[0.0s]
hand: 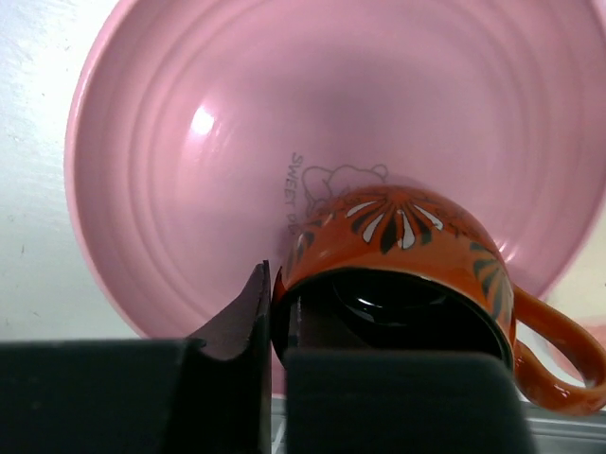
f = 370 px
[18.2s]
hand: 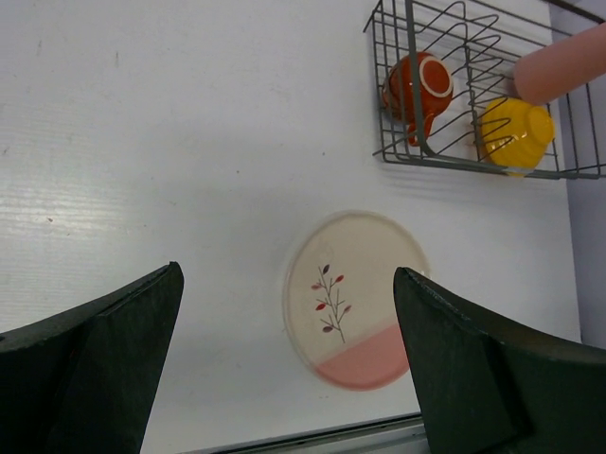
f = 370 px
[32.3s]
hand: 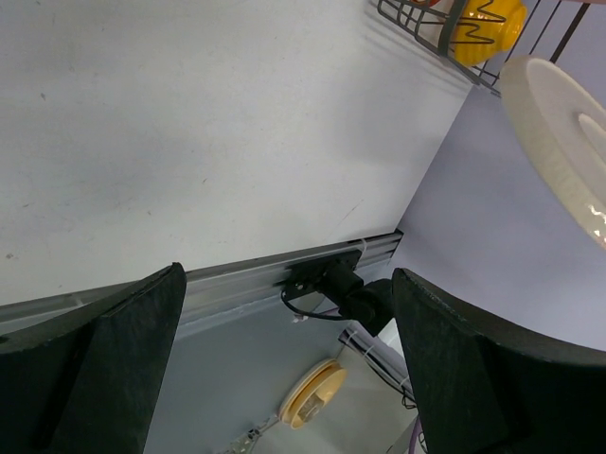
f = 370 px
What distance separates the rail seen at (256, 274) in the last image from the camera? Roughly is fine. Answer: approximately 51 centimeters
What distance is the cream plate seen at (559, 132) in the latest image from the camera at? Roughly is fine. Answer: approximately 25 centimeters
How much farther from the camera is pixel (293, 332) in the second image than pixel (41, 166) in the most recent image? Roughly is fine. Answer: 16 centimeters
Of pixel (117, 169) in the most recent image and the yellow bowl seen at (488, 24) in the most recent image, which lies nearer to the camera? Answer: pixel (117, 169) in the most recent image
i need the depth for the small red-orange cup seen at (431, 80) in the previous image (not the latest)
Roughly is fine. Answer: approximately 43 centimeters
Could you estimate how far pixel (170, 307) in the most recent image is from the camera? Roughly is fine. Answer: approximately 13 centimeters
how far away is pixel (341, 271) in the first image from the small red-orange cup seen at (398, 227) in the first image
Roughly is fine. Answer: approximately 2 centimeters
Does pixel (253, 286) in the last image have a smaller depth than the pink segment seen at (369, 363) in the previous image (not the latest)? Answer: no
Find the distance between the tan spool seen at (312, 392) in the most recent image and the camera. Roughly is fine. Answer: approximately 89 centimeters
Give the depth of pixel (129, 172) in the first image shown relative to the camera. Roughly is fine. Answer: approximately 14 centimeters
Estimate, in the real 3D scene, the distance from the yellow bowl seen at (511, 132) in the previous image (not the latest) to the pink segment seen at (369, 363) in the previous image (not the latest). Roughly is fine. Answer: approximately 37 centimeters
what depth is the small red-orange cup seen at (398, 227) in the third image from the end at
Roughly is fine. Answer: approximately 11 centimeters
